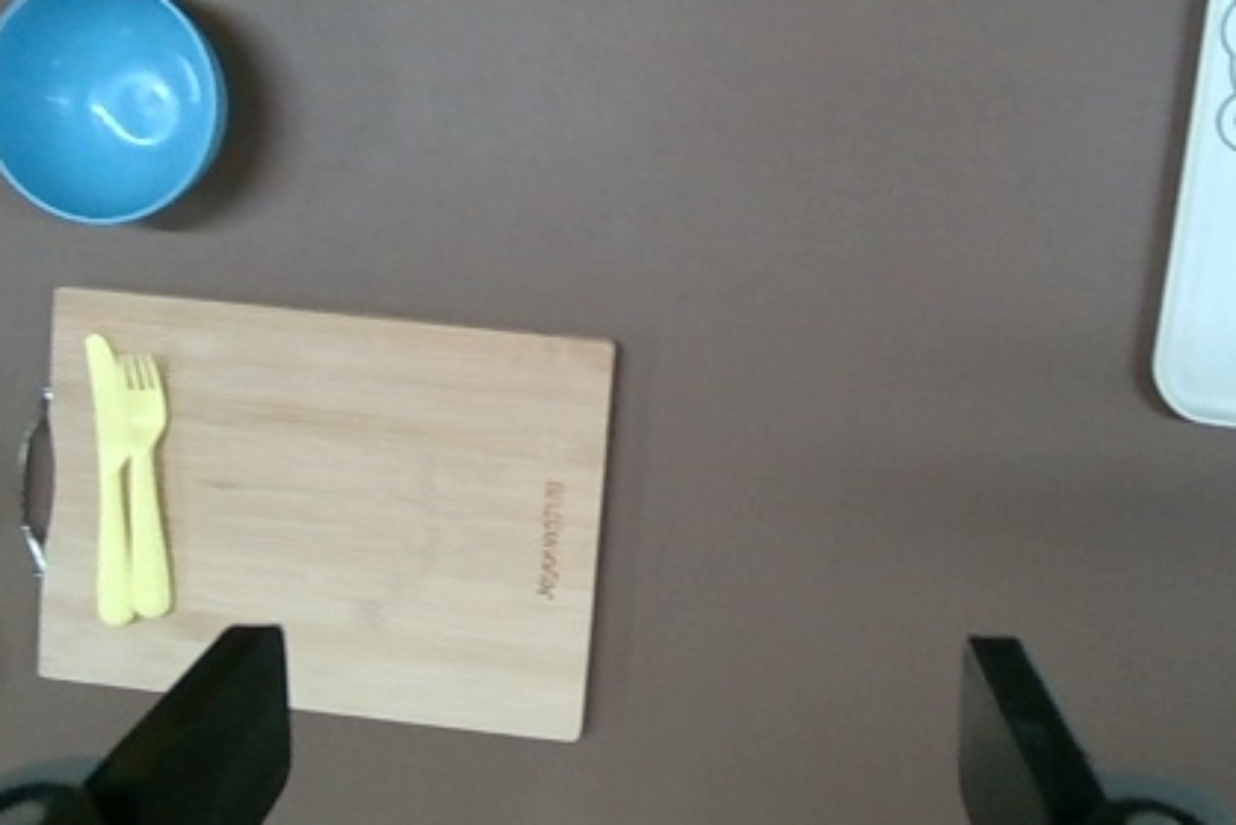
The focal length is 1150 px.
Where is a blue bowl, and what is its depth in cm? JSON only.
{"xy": [102, 99], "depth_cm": 65.2}
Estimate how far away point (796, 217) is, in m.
0.657
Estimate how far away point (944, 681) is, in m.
0.672
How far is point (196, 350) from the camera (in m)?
0.667
